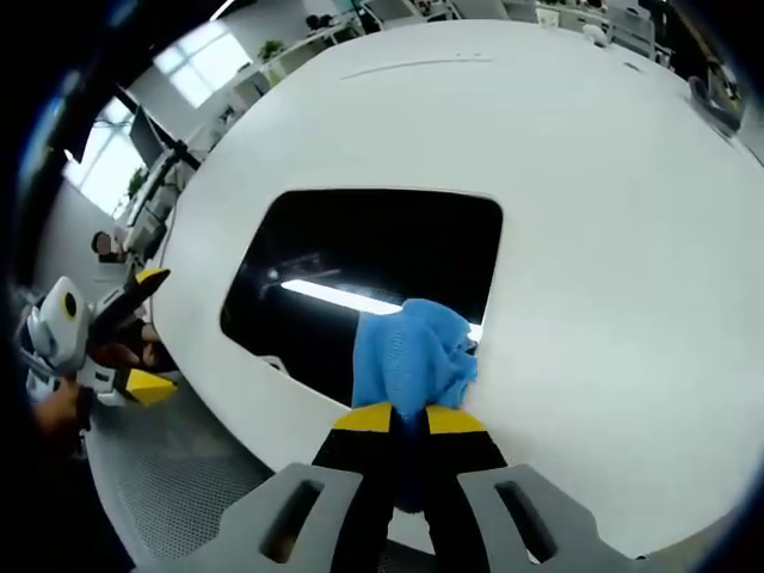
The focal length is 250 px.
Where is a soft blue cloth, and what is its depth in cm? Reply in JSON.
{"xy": [412, 363], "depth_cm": 10.6}
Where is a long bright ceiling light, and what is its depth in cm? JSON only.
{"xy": [353, 301], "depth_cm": 16.6}
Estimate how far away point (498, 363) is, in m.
0.131
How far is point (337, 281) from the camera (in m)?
0.176
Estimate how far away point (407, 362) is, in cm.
10.6
